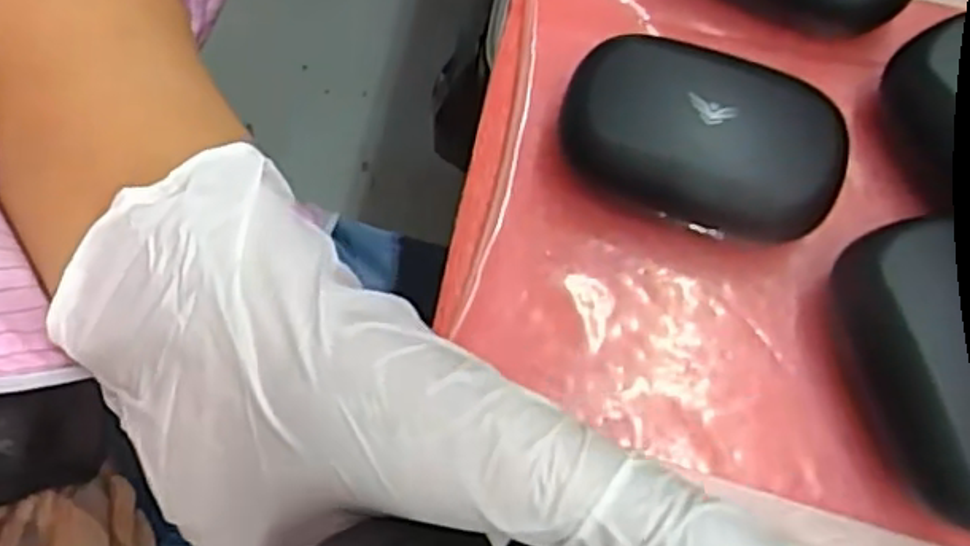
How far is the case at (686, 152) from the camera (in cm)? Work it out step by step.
Edge pixels: (564, 92), (842, 186)
Physical size ≈ 9.4 cm
Apparent size = √((842 - 564)² + (186 - 92)²) = 293 px
Focal length ≈ 890 px
Distance = focal length × physical size / apparent size = 890 × 9.4 / 293 = 28.6 cm
